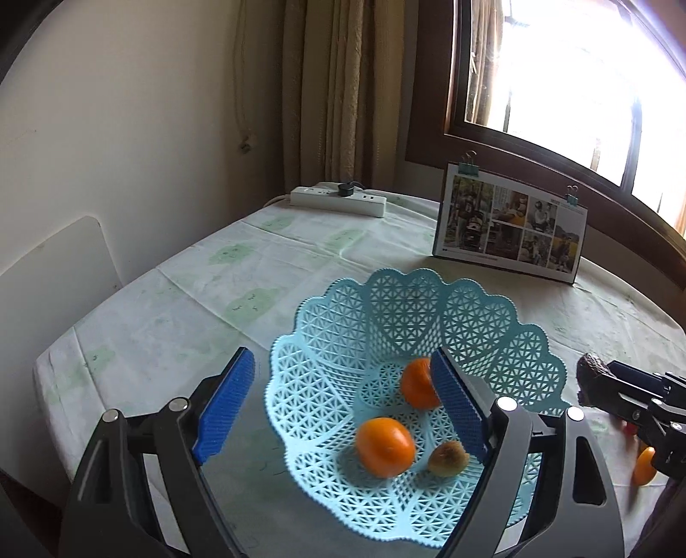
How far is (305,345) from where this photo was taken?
183 mm

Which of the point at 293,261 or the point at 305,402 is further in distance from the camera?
the point at 293,261

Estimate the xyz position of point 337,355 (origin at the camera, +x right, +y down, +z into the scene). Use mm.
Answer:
(-3, 58, 203)

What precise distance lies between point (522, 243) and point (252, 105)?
2.537ft

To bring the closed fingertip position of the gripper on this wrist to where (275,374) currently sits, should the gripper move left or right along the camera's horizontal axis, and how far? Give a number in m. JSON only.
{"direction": "left", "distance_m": 0.038}

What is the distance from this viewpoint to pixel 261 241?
1.249 feet

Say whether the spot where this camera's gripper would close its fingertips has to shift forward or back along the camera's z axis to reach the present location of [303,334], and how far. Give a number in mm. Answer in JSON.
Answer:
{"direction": "forward", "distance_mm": 54}

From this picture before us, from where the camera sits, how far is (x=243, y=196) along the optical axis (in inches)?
29.65

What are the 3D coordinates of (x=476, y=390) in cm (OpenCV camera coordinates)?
(4.8, 3.8, 7.9)

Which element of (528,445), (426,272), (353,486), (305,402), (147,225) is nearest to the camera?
(528,445)

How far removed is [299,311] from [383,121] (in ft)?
2.271

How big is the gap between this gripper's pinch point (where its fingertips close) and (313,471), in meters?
0.069

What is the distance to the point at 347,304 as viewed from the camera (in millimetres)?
219

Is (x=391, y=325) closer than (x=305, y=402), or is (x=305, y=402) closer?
(x=305, y=402)

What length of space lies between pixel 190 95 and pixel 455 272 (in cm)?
70.9

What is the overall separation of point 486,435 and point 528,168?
836mm

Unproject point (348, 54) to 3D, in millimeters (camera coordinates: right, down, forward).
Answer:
(21, -614, 518)

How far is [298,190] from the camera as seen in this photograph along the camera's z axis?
0.506 metres

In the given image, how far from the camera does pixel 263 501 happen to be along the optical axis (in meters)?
0.119

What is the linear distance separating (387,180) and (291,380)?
0.745m

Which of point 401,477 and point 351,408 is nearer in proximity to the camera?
point 401,477

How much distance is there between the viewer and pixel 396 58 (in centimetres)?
53.9

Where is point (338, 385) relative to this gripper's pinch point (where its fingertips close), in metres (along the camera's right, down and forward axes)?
(-0.001, 0.044, 0.060)

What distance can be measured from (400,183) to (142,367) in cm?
86.5

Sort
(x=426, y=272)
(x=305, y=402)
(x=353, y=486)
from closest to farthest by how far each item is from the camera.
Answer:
(x=353, y=486) → (x=305, y=402) → (x=426, y=272)

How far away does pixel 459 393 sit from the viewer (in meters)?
0.083

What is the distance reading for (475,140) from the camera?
0.717 meters
